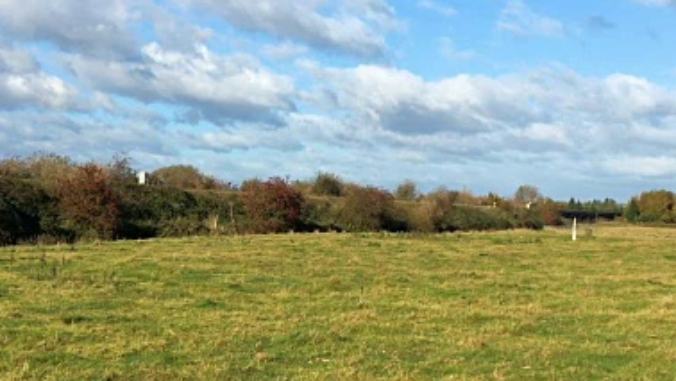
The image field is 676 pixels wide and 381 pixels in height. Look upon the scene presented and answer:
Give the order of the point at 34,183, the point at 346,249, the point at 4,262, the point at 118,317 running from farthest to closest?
the point at 34,183
the point at 346,249
the point at 4,262
the point at 118,317

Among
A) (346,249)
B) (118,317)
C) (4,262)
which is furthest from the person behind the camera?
(346,249)

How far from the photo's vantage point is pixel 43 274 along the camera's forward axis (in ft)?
71.2

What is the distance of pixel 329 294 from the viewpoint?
19196 millimetres

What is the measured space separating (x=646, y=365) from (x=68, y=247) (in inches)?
1009

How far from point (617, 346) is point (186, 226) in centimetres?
4131

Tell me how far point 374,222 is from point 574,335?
46665mm

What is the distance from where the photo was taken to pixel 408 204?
6900cm

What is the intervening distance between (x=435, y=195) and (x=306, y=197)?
14.0 m

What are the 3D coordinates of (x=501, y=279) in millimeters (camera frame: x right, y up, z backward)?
(4759, -2599, -24009)

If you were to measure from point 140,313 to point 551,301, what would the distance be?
9.23m

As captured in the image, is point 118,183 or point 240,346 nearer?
point 240,346

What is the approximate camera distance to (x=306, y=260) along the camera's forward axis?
29.1 metres

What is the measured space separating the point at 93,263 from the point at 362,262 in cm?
901

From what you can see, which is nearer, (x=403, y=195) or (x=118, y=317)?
(x=118, y=317)

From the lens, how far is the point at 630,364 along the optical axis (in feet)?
39.2

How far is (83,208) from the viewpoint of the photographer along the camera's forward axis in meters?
47.5

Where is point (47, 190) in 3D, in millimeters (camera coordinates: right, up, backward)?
(-16882, 8, -49568)

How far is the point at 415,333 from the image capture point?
14104 millimetres

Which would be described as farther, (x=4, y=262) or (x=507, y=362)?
(x=4, y=262)

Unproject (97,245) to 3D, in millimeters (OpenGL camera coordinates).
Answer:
(-9803, -2263, -34716)

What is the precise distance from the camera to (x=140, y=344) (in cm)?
1225

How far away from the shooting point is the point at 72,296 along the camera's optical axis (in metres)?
17.6
